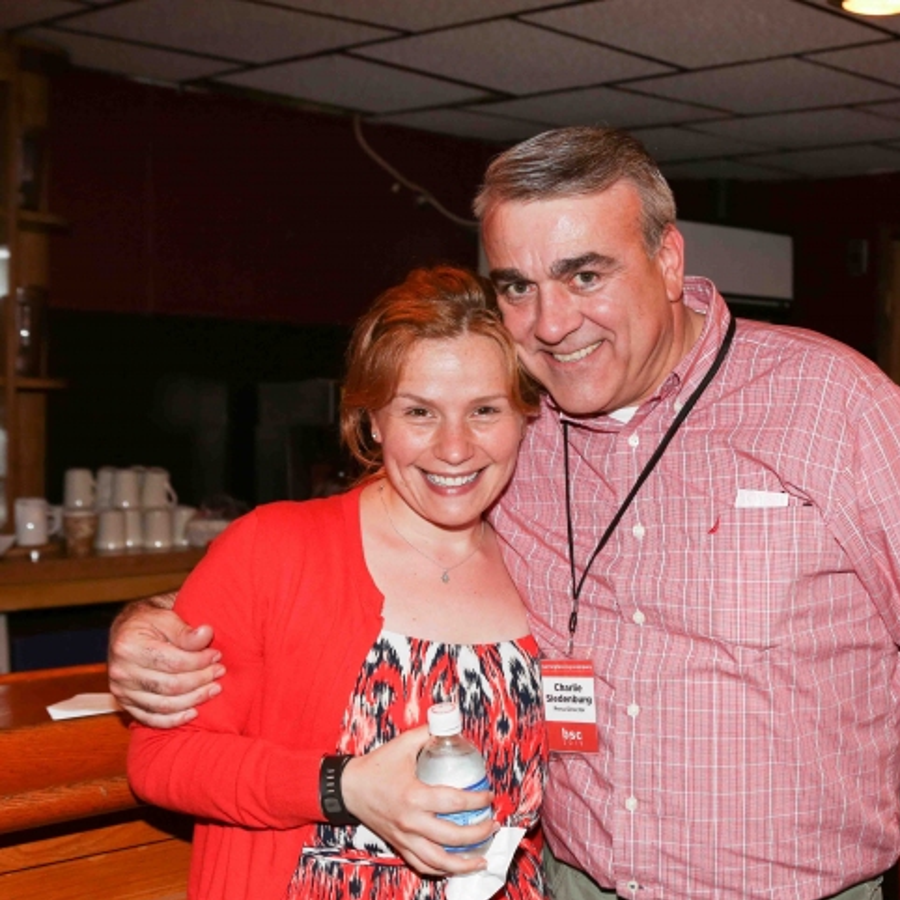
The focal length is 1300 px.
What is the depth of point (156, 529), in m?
5.523
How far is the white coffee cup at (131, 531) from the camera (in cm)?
546.9
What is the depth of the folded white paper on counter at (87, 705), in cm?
206.6
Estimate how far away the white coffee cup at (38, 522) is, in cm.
524.2
